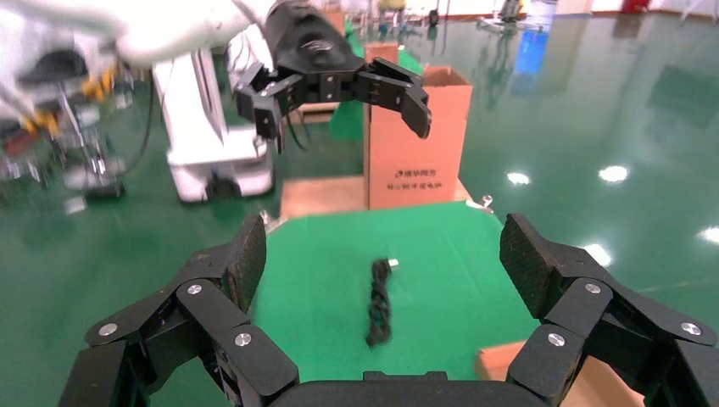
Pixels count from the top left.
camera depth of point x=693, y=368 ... 0.080 m
